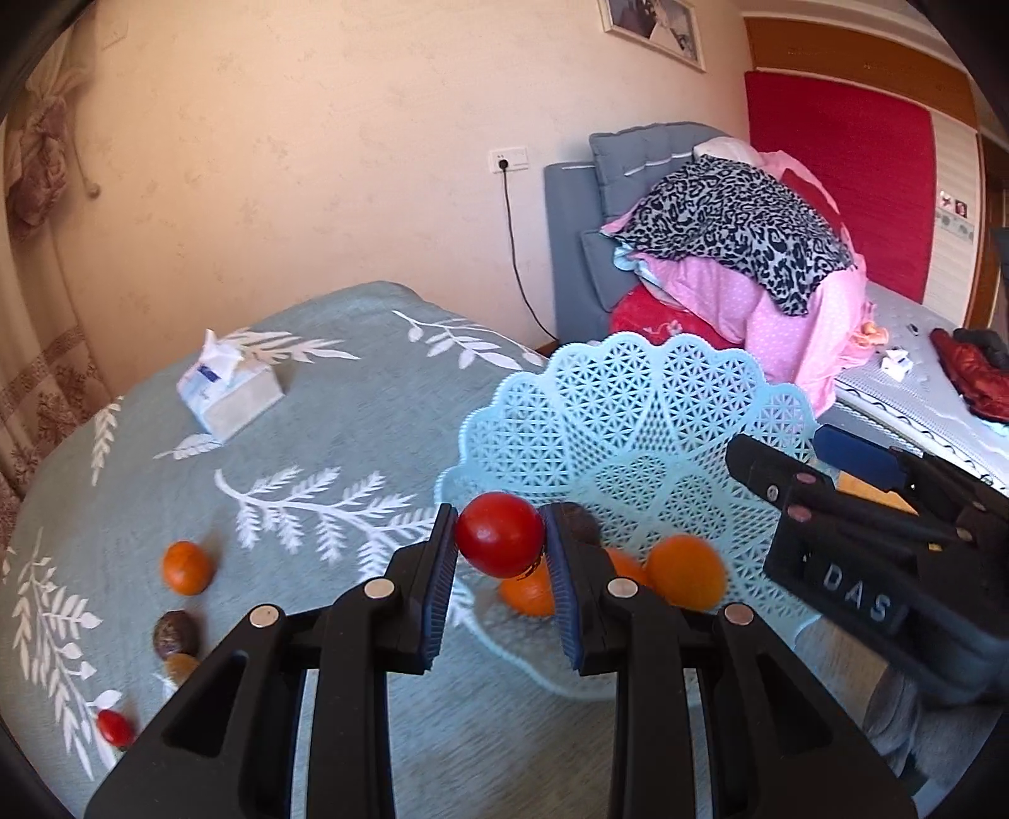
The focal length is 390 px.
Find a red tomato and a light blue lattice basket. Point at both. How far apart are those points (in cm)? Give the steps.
Red tomato: pixel (499, 533), depth ≈ 10.7 cm
Light blue lattice basket: pixel (625, 428), depth ≈ 25.2 cm
Offset across the image ≈ 8.8 cm
Depth offset = 25.2 - 10.7 = 14.5 cm
Total distance = √(offset across the image² + depth offset²) = √(8.8² + 14.5²) = 17.0 cm
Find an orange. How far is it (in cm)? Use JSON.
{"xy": [685, 570], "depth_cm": 15.5}
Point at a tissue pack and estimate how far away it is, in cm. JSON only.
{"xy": [229, 388], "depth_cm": 31.2}
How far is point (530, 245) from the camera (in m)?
1.466
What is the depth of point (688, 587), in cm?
15.0
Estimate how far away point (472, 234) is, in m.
1.299
